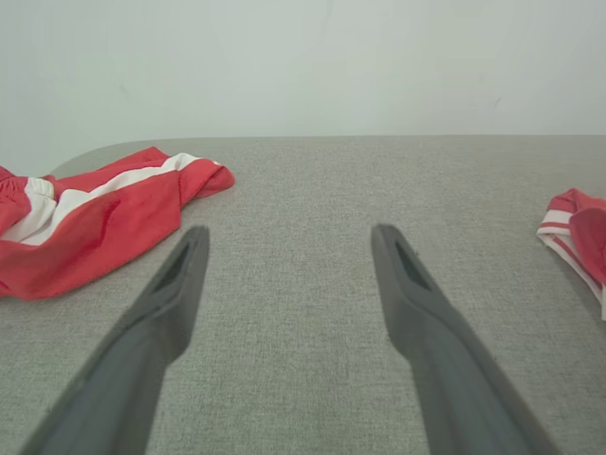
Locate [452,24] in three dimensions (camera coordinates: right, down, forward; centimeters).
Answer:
(21.4, -29.1, 57.0)

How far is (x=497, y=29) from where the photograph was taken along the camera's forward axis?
57.2 centimetres

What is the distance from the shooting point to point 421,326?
82 mm

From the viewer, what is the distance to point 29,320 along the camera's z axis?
24.7cm

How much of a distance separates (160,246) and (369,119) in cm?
44.9

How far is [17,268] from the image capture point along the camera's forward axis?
0.225 meters

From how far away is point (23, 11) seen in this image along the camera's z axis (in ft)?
1.844

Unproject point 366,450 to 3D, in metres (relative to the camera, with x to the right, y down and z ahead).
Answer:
(0.030, 0.104, 0.184)

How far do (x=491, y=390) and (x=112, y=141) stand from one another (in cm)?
72.2

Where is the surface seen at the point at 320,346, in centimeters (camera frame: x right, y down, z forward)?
(1.0, 6.7, 22.4)

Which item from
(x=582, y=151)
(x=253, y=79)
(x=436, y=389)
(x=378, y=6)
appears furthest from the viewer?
(x=253, y=79)

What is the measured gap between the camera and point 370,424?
19.2 cm

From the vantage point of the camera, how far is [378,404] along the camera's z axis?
0.199m

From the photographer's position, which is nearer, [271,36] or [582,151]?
[582,151]

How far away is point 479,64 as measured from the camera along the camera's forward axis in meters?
0.598

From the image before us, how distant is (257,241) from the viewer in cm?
29.5

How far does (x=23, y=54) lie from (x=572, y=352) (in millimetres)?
778

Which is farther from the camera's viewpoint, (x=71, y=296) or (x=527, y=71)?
(x=527, y=71)

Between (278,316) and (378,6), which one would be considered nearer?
(278,316)

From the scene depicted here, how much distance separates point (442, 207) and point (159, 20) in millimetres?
498

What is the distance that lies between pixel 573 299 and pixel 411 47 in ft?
1.512

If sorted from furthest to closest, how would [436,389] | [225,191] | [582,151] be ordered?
1. [582,151]
2. [225,191]
3. [436,389]

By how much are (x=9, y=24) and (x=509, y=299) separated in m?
0.753
